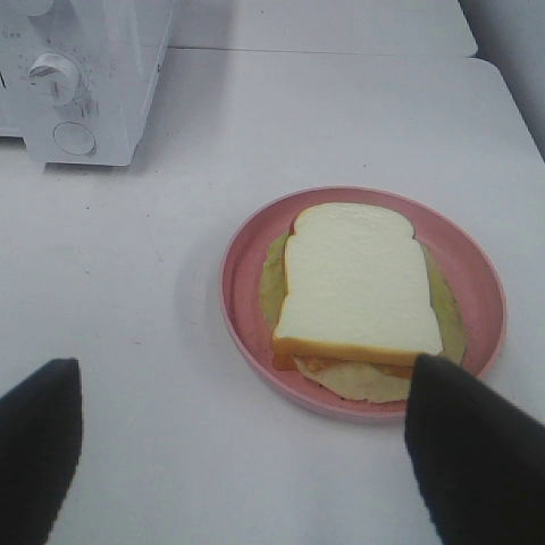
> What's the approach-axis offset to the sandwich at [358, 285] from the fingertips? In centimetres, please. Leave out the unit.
25.5
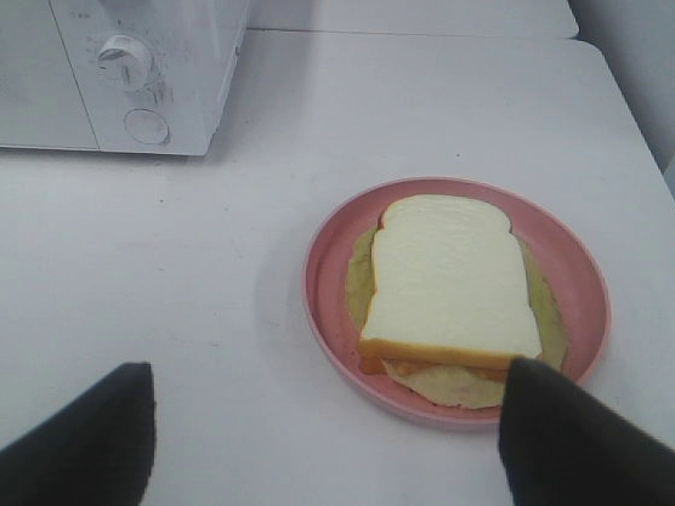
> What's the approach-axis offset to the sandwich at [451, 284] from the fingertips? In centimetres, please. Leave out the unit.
25.4
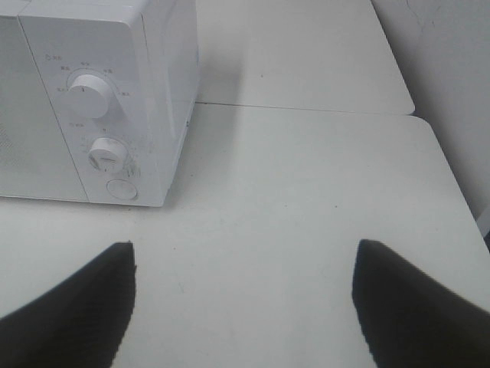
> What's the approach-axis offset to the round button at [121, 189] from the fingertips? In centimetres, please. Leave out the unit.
31.9
